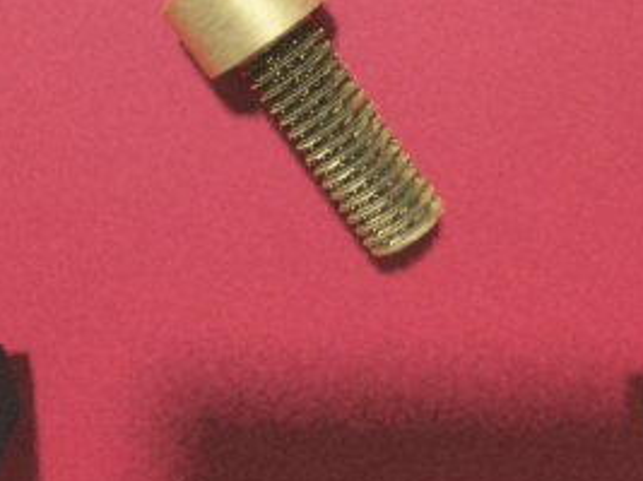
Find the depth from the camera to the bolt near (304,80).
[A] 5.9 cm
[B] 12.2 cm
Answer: [B] 12.2 cm
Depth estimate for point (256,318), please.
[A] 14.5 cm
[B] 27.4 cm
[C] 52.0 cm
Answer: [A] 14.5 cm
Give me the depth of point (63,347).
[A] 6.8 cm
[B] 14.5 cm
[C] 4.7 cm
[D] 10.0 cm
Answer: [B] 14.5 cm
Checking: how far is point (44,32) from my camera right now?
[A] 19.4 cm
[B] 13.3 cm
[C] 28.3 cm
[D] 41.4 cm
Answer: [B] 13.3 cm
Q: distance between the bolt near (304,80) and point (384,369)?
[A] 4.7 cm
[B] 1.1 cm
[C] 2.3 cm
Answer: [A] 4.7 cm
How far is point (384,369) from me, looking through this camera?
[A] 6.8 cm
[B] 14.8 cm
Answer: [B] 14.8 cm
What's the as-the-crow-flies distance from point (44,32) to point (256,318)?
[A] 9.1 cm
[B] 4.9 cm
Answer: [B] 4.9 cm
